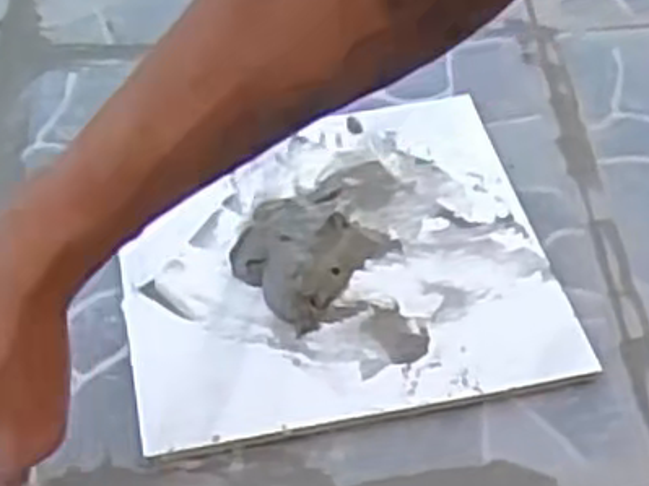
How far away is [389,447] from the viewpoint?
56.0 cm

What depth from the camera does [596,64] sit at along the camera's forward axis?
2.571ft

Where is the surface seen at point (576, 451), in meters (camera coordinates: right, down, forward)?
(0.134, 0.111, 0.553)

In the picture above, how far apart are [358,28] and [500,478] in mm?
271

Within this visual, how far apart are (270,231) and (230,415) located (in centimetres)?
12.3

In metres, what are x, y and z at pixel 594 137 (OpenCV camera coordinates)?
(0.185, -0.072, 0.724)

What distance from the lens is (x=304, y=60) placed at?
0.381 m

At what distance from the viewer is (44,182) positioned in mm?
405

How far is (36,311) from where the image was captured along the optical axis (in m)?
0.403

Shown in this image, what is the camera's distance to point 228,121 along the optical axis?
391mm

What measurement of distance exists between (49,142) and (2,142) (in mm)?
33

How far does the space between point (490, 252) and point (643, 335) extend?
10.3 cm

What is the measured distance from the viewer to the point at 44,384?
40.7 cm

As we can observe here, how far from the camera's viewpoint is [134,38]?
0.829m

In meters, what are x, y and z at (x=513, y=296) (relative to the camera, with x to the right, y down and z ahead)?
(0.112, 0.032, 0.621)

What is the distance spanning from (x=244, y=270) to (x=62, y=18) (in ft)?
1.079

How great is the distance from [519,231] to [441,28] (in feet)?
0.926

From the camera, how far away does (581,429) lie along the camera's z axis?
563 mm
